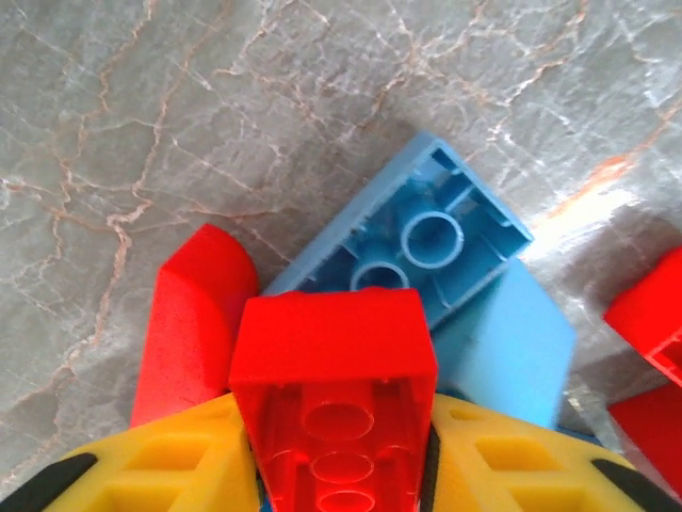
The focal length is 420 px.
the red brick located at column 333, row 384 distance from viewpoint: 64mm
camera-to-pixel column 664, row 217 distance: 111mm
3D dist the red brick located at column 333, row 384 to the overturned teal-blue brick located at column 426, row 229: 49mm
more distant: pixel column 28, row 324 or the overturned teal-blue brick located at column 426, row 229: Pixel column 28, row 324
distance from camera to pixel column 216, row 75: 100mm
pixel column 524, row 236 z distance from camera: 89mm
